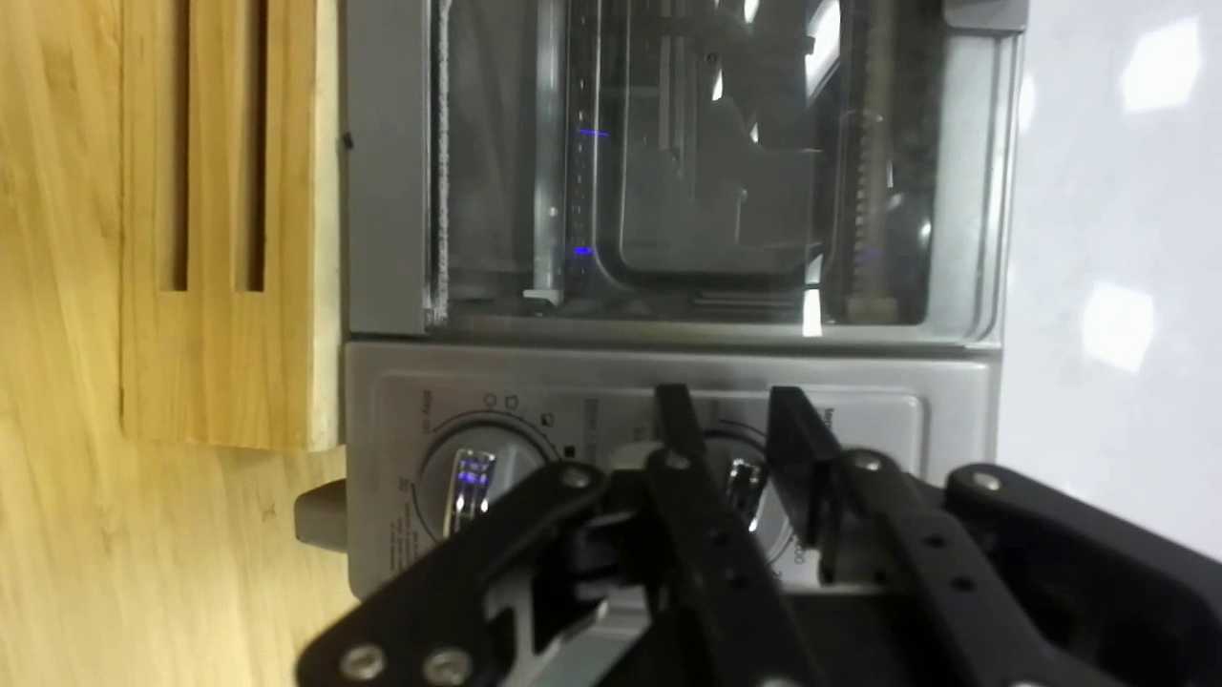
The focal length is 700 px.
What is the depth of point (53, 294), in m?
0.179
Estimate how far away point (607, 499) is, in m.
0.122
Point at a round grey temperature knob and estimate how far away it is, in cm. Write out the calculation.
Location: (485, 456)
Endpoints: (418, 511), (518, 432)
Span in pixels = sqrt((518 - 418)**2 + (511 - 432)**2) = 127 px
Actual span ~ 3.4 cm
Distance = focal length * actual span / span in pixels = 700 * 3.4 / 127 = 18.7 cm
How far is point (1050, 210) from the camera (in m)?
0.588
